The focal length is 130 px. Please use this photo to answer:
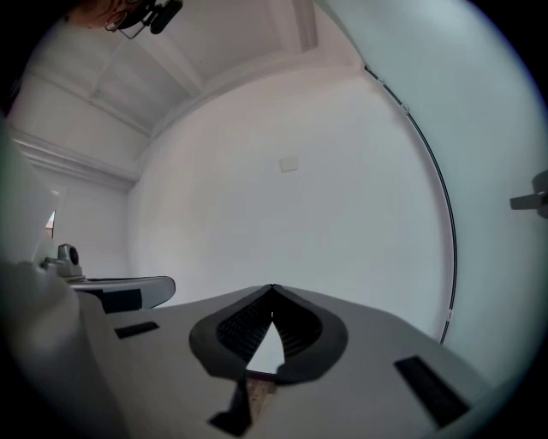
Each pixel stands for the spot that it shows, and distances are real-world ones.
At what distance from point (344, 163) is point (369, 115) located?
0.462 meters

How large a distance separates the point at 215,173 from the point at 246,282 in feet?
2.404

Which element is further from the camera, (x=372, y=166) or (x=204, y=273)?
(x=204, y=273)

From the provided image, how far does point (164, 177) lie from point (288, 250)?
4.281ft

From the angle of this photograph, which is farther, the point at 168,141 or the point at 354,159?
the point at 168,141

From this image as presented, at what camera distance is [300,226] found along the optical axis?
649 millimetres

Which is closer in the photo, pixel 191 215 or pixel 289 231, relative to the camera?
pixel 289 231

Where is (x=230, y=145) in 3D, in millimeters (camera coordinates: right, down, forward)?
(-307, -526, 819)

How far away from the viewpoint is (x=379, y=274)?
1.710ft

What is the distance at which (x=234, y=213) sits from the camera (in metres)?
0.750

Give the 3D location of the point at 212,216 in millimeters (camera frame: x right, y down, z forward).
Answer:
(-394, -19, 786)

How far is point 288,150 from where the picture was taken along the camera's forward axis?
71.0 cm

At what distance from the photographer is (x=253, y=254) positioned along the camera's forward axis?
693 mm

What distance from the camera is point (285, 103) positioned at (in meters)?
0.759

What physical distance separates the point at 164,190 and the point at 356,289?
160.1cm

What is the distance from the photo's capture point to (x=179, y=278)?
81.8 cm

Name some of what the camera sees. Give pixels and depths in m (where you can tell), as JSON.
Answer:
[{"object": "frosted glass door", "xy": [497, 129]}, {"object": "small white wall plate", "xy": [289, 165], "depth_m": 0.698}, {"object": "grey metal handle", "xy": [532, 200]}]

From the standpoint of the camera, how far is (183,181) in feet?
2.956
